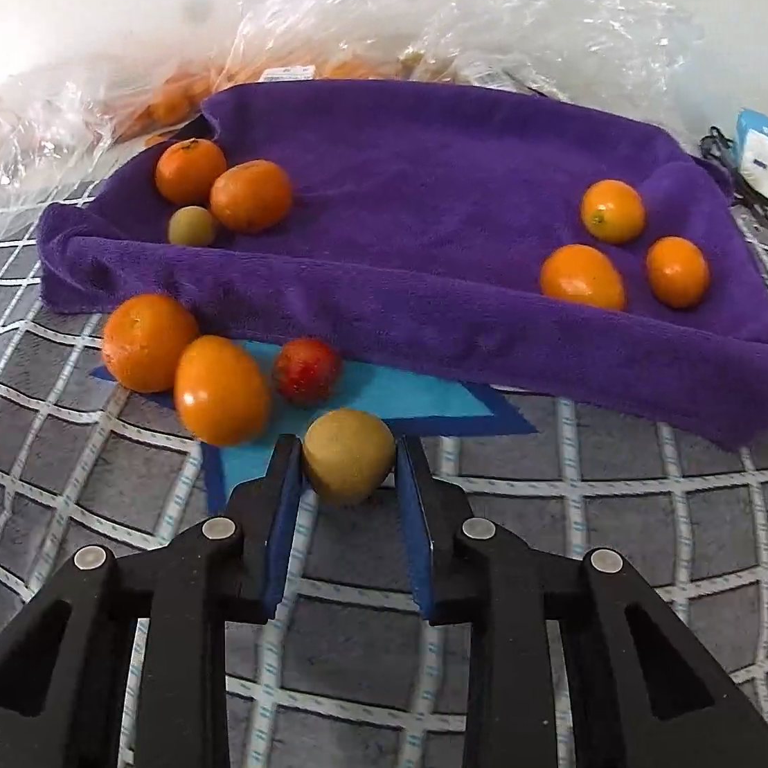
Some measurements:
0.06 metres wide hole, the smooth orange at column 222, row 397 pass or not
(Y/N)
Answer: Y
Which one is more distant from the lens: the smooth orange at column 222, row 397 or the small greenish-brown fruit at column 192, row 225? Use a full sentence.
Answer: Of the two, the smooth orange at column 222, row 397 and the small greenish-brown fruit at column 192, row 225, the farther is the small greenish-brown fruit.
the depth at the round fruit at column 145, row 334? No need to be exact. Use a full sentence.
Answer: Relative to the camera, the round fruit at column 145, row 334 sits at a depth of 0.14 metres.
